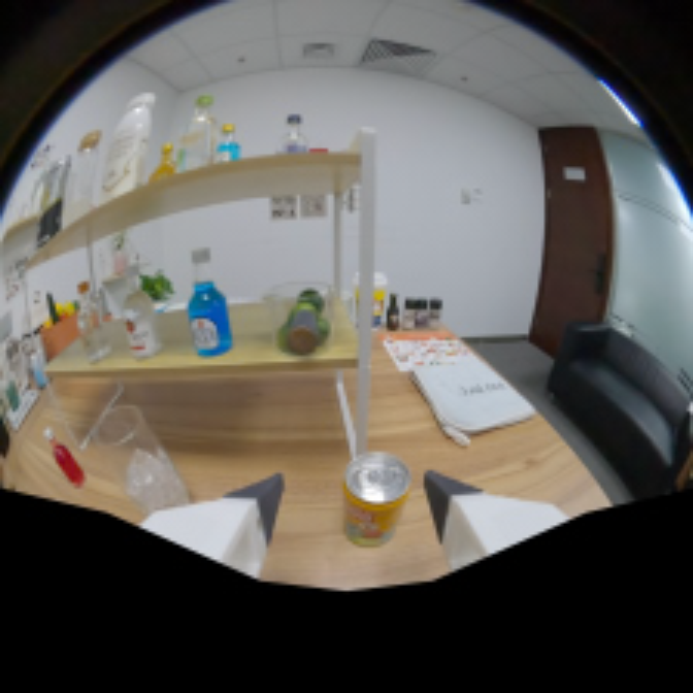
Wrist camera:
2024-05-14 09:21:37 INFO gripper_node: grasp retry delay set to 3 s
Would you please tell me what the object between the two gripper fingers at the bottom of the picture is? A drink can
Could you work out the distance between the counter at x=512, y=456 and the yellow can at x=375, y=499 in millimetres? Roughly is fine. Approximately 253 mm.
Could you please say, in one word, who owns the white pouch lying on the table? Unknown
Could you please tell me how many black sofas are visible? One sofa
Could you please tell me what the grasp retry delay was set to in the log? 3 s
